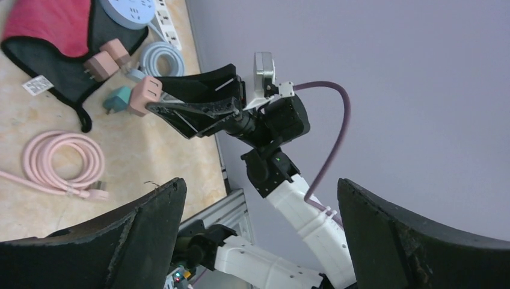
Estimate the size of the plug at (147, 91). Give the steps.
True size ~ 5.7 cm
Edge pixels: (136, 114), (154, 78)
Size in the image = sqrt((154 - 136)**2 + (114 - 78)**2) = 40 px
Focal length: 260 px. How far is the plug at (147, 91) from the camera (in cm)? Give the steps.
Distance from the camera = focal length * true size / size in the image = 260 * 5.7 / 40 = 37.0 cm
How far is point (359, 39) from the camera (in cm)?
62.6
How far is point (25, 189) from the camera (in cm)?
37.9
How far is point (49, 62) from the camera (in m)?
0.42
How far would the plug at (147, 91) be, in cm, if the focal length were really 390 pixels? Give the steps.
Distance from the camera = focal length * true size / size in the image = 390 * 5.7 / 40 = 55.6 cm
